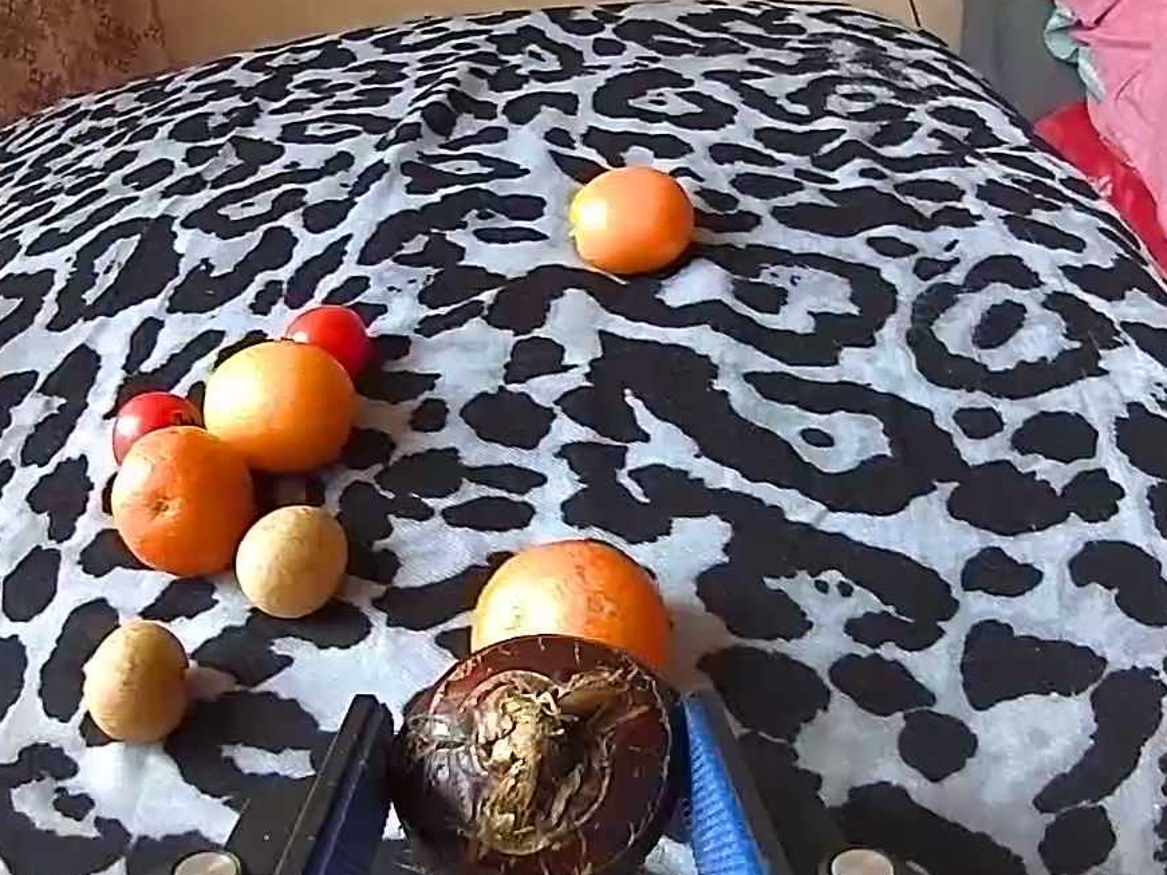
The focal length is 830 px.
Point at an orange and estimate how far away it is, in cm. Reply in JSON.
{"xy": [284, 397], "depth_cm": 21.0}
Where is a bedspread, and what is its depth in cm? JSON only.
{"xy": [984, 554], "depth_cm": 18.3}
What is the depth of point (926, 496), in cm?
19.8
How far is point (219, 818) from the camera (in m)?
0.165
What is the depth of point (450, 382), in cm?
24.5
